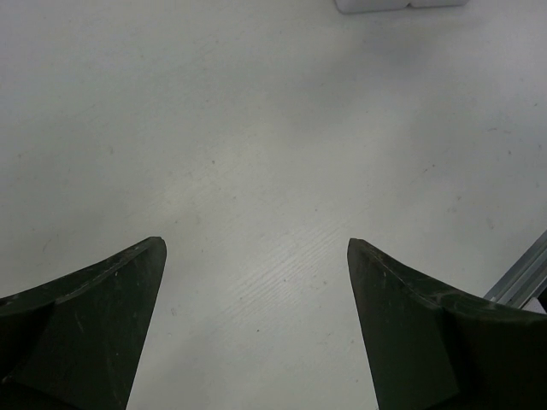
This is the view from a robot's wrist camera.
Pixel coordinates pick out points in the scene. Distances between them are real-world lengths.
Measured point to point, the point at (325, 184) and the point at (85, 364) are 28.2 centimetres apart.
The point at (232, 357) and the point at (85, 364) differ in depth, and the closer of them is the point at (85, 364).
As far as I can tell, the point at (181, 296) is 29.4 centimetres from the camera.
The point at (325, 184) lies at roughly 34.0 centimetres from the camera.
